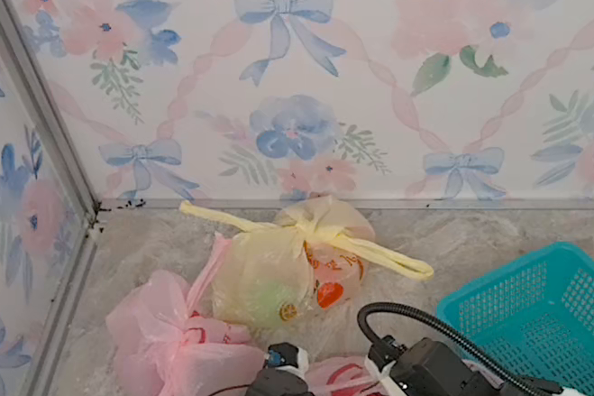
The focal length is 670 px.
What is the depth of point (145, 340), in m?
0.867
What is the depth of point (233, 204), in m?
1.245
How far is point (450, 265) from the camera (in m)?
1.153
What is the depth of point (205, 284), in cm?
96.3
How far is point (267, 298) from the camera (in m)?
1.012
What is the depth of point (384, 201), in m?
1.266
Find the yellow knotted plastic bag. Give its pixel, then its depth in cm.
(312, 258), 104.4 cm
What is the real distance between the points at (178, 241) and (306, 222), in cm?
28.3
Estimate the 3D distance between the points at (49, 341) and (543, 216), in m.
0.876
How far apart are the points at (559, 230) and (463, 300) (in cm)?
31.8
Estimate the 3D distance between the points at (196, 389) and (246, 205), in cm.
47.2
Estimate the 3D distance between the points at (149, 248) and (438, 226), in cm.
51.2
